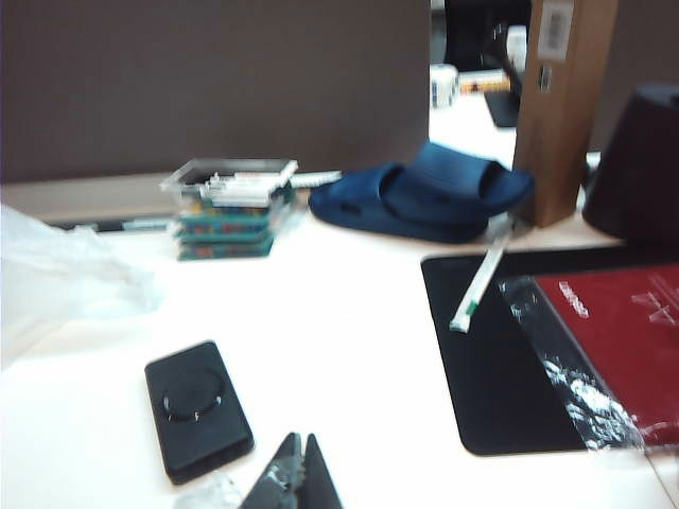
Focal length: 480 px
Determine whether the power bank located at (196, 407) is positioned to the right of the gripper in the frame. no
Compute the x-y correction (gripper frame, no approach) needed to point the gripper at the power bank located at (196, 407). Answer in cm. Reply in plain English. Move the gripper 12.3 cm left and 24.9 cm down.
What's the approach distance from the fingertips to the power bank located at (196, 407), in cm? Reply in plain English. I'd say 22.0 cm.
